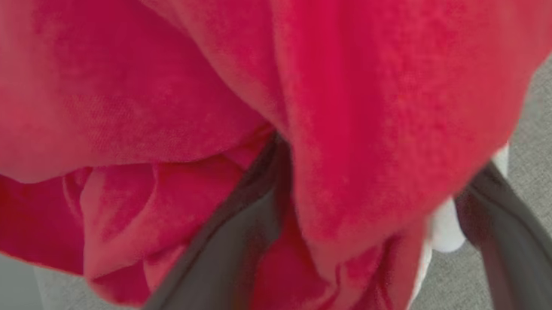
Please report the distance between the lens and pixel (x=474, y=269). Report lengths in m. Roughly 0.155 metres from the viewpoint.
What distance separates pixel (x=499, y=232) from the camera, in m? I'd estimate 0.069 metres.
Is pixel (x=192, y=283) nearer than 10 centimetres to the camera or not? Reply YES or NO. YES
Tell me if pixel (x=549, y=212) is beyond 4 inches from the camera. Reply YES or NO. YES
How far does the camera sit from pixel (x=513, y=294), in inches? Looks like 2.4 inches.
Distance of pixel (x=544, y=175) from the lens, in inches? Pixel (x=544, y=175) sits about 6.2 inches away.
